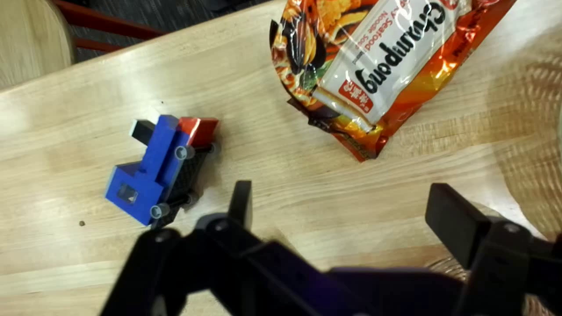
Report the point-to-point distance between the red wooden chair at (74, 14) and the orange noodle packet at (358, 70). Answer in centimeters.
Straight line: 80.5 centimetres.

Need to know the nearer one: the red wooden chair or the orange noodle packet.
the orange noodle packet

